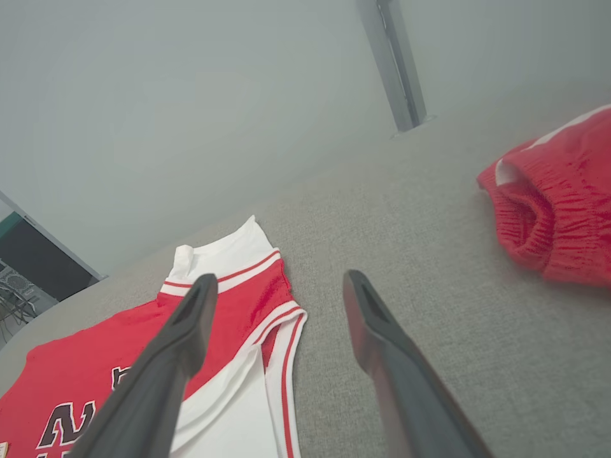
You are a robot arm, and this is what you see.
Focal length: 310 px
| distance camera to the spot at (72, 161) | 64.8 cm |
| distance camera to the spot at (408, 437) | 6.2 cm |
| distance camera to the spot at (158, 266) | 46.7 cm |
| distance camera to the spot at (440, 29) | 58.3 cm |
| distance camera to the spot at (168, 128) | 63.9 cm |
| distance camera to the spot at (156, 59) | 56.2 cm |
